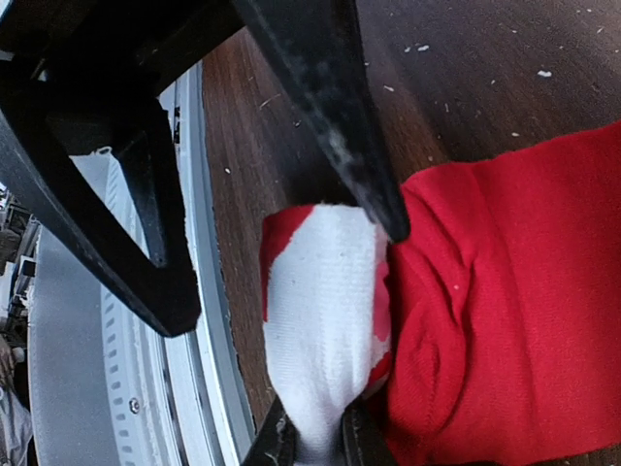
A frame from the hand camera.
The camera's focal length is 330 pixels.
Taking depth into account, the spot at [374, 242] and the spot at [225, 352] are 9.2 centimeters apart.
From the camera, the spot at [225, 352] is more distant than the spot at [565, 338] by 7.0 centimeters.
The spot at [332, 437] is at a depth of 7.1 centimeters.
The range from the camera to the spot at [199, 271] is 15.5 centimeters.
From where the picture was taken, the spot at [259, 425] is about 11.4 centimeters away.
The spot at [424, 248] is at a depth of 8.9 centimeters.
